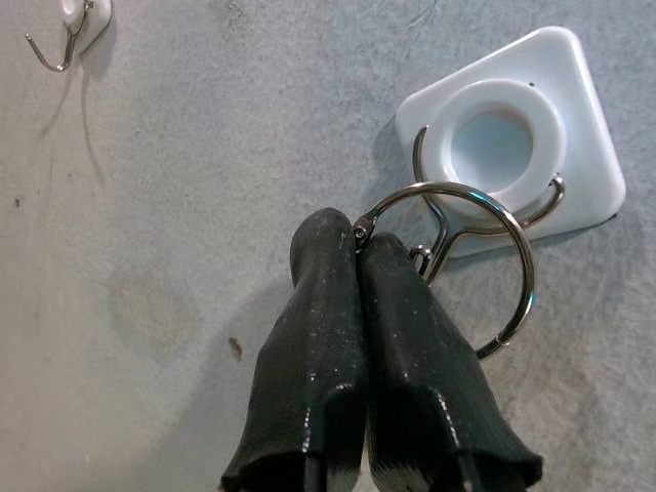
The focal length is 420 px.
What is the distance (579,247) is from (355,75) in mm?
71

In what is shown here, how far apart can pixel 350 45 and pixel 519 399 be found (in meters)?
0.100

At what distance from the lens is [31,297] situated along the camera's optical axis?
28.4cm

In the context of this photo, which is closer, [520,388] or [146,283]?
[520,388]

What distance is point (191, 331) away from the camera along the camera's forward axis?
17.3 centimetres

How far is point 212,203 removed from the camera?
15.7cm

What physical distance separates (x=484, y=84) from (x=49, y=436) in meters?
0.343

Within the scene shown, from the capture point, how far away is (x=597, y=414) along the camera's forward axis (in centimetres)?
8.6

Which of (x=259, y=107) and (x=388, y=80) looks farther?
(x=259, y=107)

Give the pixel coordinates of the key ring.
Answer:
[482, 270]

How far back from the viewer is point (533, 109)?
3.27 inches

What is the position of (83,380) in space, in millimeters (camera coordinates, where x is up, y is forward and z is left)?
(-83, 241, 145)

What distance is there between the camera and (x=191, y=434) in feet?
0.586

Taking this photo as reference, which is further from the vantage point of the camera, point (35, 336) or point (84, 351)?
point (35, 336)

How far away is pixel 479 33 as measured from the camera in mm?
94

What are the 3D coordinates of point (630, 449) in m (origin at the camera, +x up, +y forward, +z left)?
(-0.041, 0.083, -0.058)

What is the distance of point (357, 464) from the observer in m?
0.066
